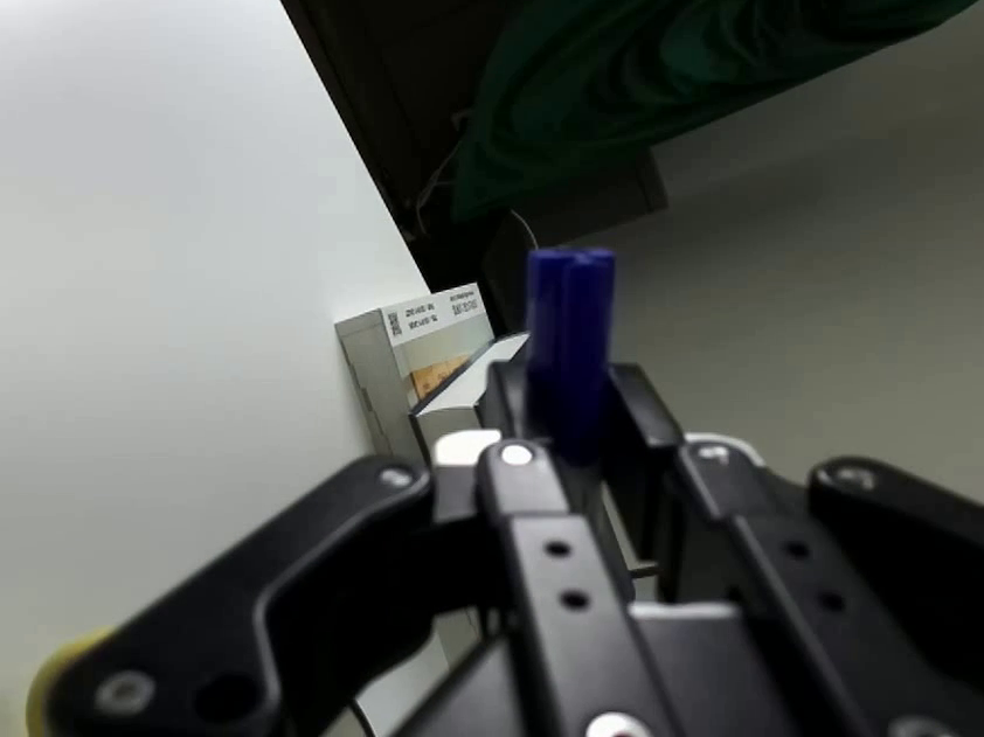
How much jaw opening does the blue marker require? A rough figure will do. 14 mm
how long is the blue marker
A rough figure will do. 38 mm
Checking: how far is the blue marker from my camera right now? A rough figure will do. 150 mm
